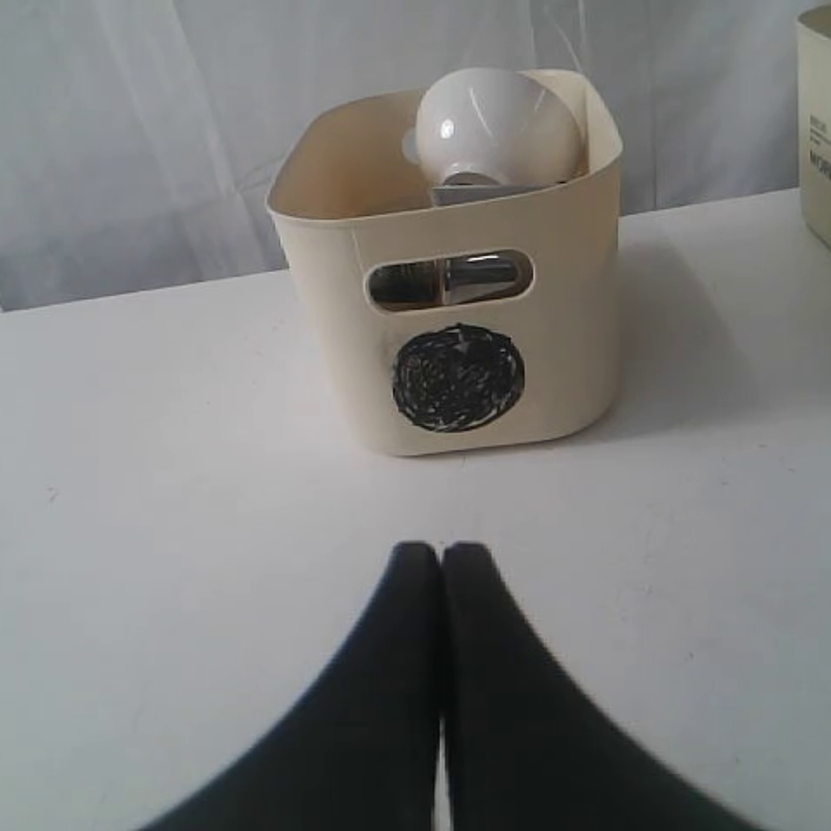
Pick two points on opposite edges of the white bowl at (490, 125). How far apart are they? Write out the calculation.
True size ≈ 10.2 cm
Opposite edges: (416, 126), (577, 126)
Size in the image = 577 - 416 = 161 px
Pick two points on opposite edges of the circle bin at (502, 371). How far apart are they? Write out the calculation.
True size ≈ 15.5 cm
Opposite edges: (297, 292), (616, 244)
Size in the image = √((616 - 297)² + (292 - 244)²) = 323 px
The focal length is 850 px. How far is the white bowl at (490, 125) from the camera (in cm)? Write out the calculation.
Distance from the camera = focal length × true size / size in the image = 850 × 10.2 / 161 = 53.9 cm
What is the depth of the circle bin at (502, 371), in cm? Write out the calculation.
Distance from the camera = focal length × true size / size in the image = 850 × 15.5 / 323 = 40.8 cm
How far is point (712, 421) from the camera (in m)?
0.448
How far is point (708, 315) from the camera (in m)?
0.547
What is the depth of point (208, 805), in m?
0.061
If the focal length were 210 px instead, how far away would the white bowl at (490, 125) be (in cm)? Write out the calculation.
Distance from the camera = focal length × true size / size in the image = 210 × 10.2 / 161 = 13.3 cm
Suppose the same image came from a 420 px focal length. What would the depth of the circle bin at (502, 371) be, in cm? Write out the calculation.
Distance from the camera = focal length × true size / size in the image = 420 × 15.5 / 323 = 20.2 cm
